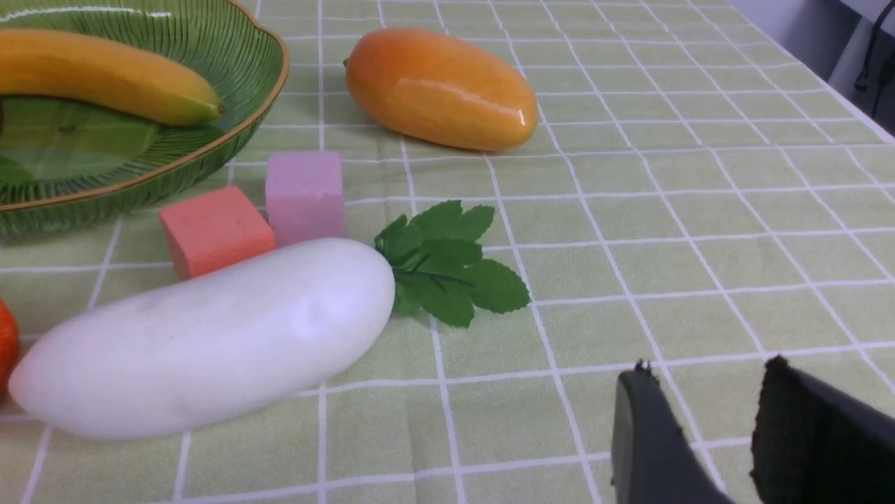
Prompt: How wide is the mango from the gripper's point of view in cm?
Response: 6.1 centimeters.

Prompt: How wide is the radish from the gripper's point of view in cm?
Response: 4.9 centimeters.

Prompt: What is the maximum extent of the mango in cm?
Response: 11.8 centimeters.

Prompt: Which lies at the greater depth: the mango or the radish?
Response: The mango.

